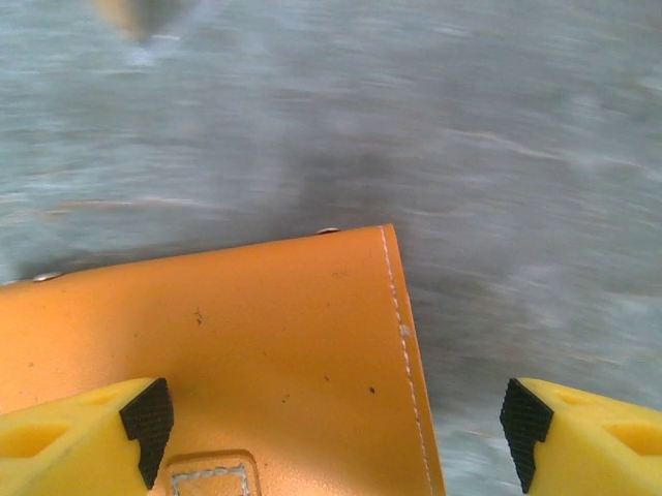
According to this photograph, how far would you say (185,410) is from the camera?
94 millimetres

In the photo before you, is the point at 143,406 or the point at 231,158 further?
the point at 231,158

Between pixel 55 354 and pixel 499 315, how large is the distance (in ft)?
0.364

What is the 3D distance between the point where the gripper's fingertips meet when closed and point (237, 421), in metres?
0.024

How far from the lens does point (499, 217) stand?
10.2 cm

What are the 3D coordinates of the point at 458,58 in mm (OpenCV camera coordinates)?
(30, -45, 97)

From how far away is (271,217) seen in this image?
105 mm

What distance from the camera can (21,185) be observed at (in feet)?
0.351

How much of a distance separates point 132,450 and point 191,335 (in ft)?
0.084

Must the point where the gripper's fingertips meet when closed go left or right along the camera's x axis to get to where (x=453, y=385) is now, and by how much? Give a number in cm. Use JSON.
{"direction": "right", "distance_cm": 3.2}

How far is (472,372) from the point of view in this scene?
108 mm

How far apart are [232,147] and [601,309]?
0.104 metres

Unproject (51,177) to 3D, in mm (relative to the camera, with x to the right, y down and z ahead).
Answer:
(-75, -18, 106)

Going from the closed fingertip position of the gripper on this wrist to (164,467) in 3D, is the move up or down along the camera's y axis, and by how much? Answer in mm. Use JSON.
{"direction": "down", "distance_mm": 18}

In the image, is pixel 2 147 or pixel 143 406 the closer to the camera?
pixel 143 406

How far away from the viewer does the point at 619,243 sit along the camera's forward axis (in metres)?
0.101

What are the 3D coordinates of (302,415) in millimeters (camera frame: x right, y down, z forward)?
(-8, 39, 93)

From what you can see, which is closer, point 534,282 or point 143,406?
point 143,406

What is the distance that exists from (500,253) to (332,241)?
0.044 metres

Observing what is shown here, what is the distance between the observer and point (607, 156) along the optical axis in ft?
0.323

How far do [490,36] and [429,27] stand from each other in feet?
0.048

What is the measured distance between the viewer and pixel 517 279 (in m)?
0.104

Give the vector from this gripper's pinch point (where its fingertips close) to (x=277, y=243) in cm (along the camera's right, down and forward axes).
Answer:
(-1.4, -3.5, 0.2)

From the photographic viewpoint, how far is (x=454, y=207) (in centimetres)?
10.2
